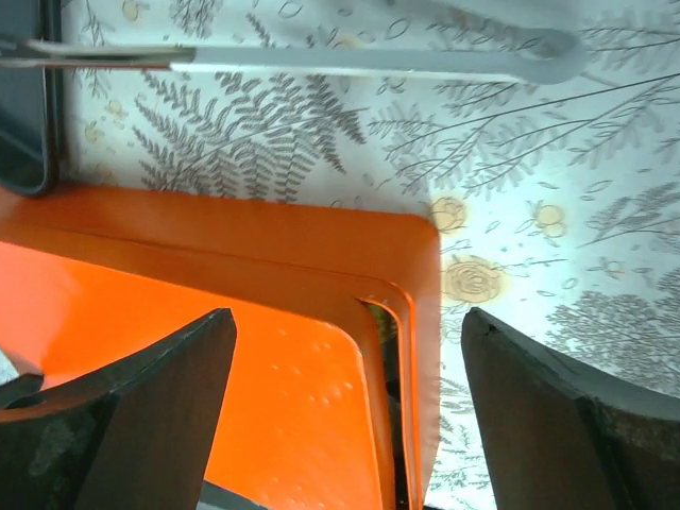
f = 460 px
| the spot at pixel [153, 391] vs the spot at pixel [479, 152] closest | the spot at pixel [153, 391] |
| farthest of the spot at pixel [556, 27] and the spot at pixel [463, 177] | the spot at pixel [463, 177] |
| the spot at pixel [497, 291] camera range | 0.226m |
| camera range to the spot at pixel [372, 336] | 0.175m |
| the spot at pixel [397, 323] depth | 0.178m |
